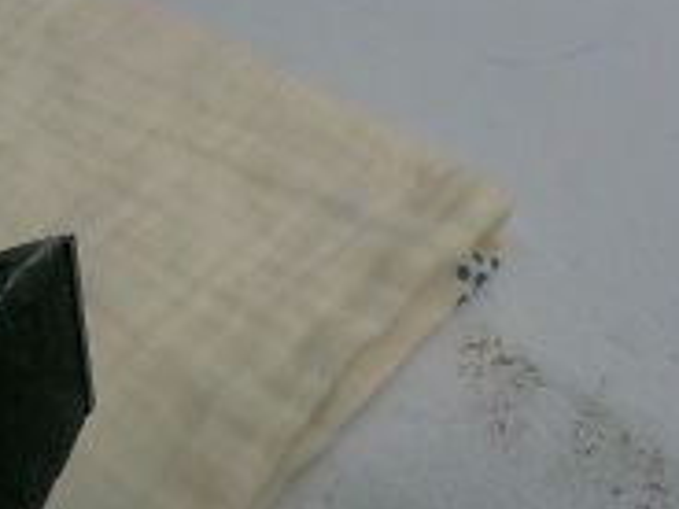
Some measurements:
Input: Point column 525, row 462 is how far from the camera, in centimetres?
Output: About 15.6 centimetres
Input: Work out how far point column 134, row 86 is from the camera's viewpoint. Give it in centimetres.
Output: About 21.9 centimetres
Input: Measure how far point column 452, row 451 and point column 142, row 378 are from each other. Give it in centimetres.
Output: About 6.4 centimetres
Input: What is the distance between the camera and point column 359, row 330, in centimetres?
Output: About 17.3 centimetres
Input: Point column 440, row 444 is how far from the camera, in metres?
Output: About 0.158 metres
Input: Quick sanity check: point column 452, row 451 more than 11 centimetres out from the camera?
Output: Yes
